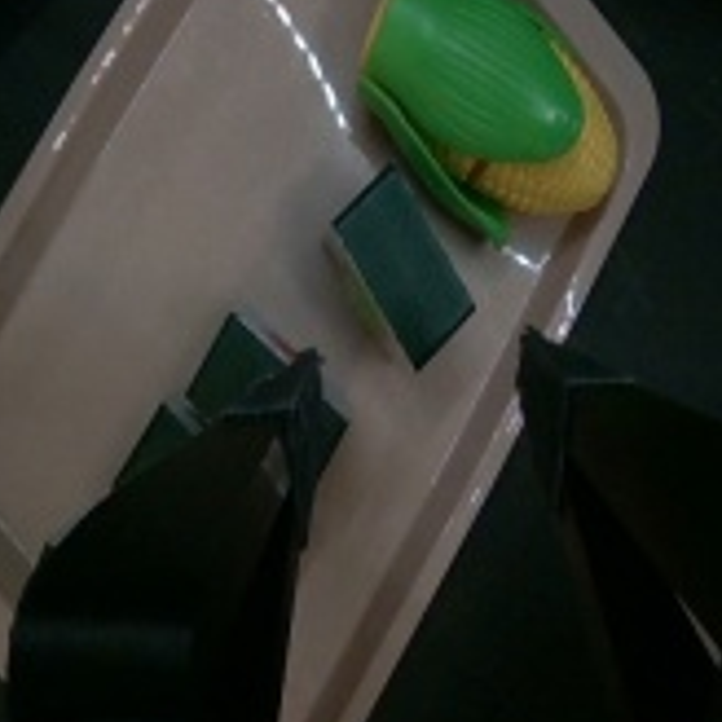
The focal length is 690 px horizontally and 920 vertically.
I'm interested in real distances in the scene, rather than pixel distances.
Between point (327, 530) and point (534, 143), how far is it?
The 3D distance between point (534, 143) and point (327, 530) comes to 105 mm.
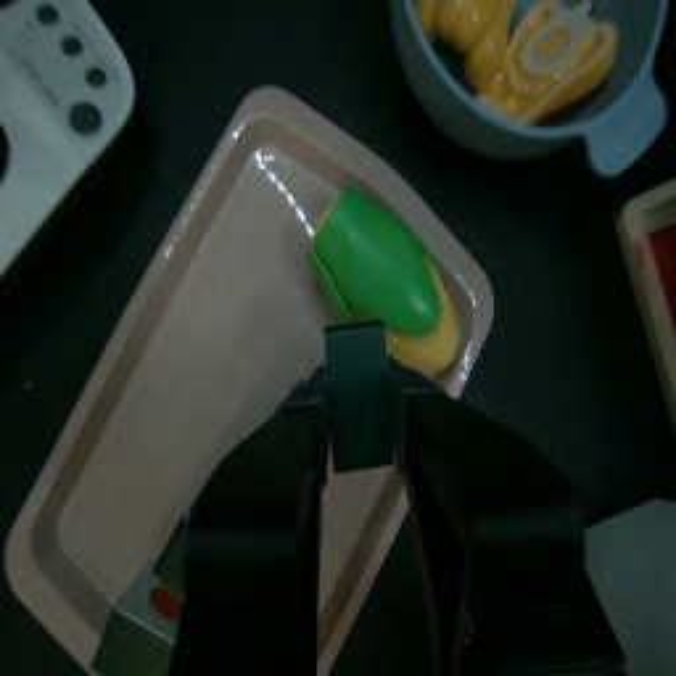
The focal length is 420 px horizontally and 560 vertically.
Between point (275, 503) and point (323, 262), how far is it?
The 3D distance between point (323, 262) and point (275, 503) comes to 111 mm.
